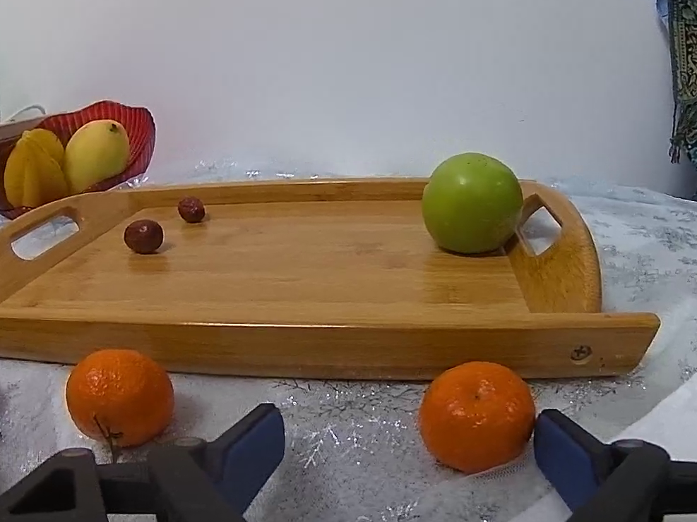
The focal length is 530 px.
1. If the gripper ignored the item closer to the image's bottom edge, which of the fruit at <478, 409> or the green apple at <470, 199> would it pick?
the green apple
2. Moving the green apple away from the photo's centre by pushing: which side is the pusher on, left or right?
left
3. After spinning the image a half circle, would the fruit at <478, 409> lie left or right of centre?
left
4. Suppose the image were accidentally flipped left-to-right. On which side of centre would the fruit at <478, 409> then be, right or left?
left
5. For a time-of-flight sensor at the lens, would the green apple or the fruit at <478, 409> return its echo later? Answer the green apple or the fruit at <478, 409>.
the green apple
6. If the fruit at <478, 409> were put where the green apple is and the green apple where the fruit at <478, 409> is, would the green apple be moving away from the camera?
no
